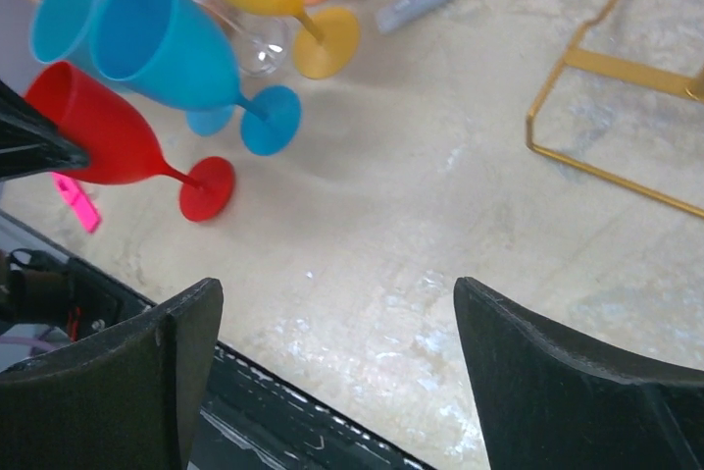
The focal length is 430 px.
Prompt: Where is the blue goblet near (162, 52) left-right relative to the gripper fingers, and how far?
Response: Left: 11.5 centimeters.

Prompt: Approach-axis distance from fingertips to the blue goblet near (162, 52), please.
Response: 18.6 centimeters.

